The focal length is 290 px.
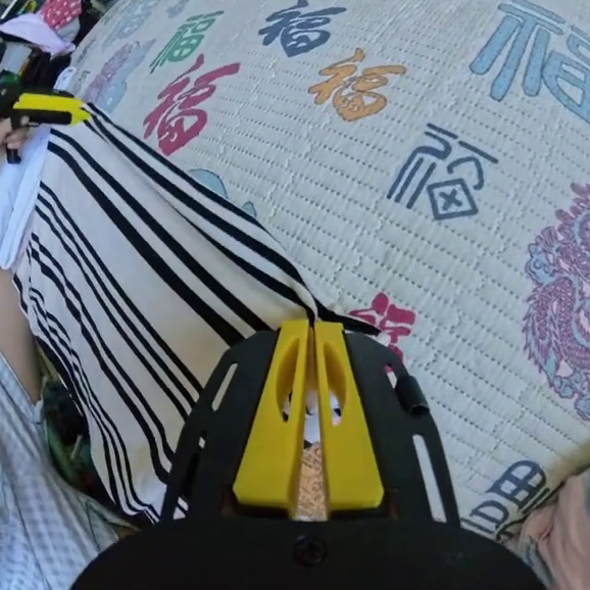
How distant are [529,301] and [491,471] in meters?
0.112

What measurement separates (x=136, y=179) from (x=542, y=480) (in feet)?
1.397

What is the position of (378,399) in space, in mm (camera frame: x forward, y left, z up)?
(78, -24, -30)

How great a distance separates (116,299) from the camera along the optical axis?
253mm

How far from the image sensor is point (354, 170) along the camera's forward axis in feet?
0.587

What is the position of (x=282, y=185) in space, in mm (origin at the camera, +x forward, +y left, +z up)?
(199, 10, 79)

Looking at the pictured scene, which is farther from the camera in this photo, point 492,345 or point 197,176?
point 197,176

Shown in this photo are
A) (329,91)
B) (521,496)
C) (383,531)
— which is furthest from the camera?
(329,91)

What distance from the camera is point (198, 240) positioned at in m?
0.219

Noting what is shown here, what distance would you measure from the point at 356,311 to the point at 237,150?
0.157 m

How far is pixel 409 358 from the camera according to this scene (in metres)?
0.159

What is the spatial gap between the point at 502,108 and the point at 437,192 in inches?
3.36

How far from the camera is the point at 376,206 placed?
17.3 cm

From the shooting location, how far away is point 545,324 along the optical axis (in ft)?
0.425

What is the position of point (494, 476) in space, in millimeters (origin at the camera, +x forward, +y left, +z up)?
(134, -131, -116)

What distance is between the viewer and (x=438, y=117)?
0.159m

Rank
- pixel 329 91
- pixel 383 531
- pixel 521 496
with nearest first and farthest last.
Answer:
pixel 383 531 → pixel 521 496 → pixel 329 91

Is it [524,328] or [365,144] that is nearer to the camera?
[524,328]

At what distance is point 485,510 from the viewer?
0.133 meters

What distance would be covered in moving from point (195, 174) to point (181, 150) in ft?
0.121

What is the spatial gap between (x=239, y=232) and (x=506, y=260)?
0.179 m

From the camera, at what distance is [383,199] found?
17.1 centimetres
